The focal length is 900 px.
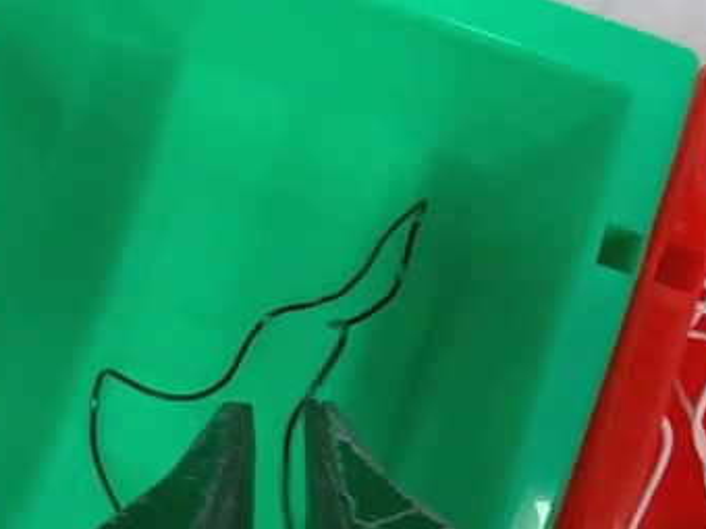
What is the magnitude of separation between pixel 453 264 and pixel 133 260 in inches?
2.97

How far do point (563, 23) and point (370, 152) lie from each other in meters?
0.077

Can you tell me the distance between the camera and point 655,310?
14.9 centimetres

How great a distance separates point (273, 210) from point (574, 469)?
9.9cm

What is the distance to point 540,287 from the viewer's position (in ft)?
0.518

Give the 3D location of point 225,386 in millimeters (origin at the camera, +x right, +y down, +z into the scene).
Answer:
(-31, 29, 213)

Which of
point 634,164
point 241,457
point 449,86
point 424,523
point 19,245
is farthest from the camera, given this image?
point 19,245

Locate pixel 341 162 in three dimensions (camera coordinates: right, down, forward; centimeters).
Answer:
(-0.3, -2.4, 21.8)

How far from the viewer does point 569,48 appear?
149mm

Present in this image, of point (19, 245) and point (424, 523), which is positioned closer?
point (424, 523)

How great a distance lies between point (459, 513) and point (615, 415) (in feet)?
0.106

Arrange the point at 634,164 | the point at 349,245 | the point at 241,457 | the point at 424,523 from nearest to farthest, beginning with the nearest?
the point at 424,523 < the point at 241,457 < the point at 634,164 < the point at 349,245

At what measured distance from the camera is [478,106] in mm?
174

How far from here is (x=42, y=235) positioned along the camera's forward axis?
20.5 centimetres

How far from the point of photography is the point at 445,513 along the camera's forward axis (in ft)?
0.543

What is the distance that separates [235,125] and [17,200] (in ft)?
0.179

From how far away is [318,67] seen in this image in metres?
0.185

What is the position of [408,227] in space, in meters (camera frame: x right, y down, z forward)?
(0.013, -0.009, 0.221)

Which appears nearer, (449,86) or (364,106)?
(449,86)

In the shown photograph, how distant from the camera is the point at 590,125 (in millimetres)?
160

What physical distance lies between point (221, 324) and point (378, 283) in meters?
0.039

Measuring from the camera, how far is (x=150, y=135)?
211 mm

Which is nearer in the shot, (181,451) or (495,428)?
(495,428)
